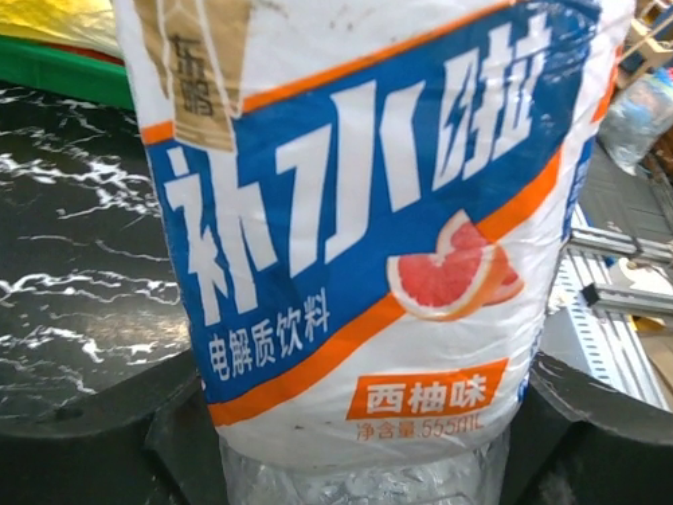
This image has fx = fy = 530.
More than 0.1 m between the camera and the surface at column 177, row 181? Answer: no
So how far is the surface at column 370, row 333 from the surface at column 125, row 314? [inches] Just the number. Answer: 18
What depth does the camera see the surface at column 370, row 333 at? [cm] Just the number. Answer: 7
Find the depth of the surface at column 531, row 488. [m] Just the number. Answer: 0.09
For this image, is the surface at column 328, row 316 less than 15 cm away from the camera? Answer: yes
